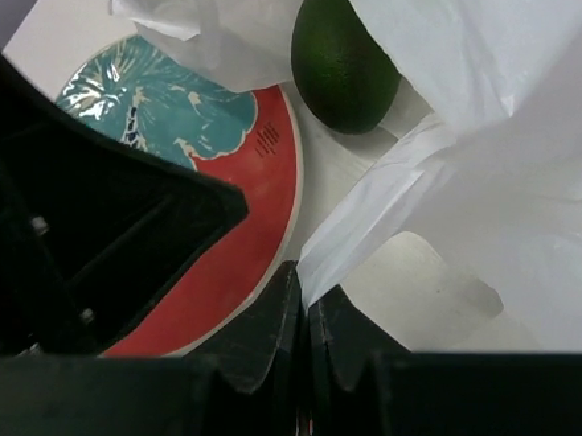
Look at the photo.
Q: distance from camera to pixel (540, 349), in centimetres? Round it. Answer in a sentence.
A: I'd say 24 cm.
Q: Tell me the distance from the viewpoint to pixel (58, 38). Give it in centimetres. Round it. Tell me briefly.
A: Close to 42 cm.
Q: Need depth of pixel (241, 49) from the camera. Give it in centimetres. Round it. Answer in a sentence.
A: That's 26 cm.
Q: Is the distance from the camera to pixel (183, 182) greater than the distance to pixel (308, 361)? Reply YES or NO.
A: YES
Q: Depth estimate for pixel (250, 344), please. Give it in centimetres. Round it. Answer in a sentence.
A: It's roughly 9 cm from the lens.
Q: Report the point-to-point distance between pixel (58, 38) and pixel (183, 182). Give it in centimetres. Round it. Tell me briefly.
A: Around 32 cm.
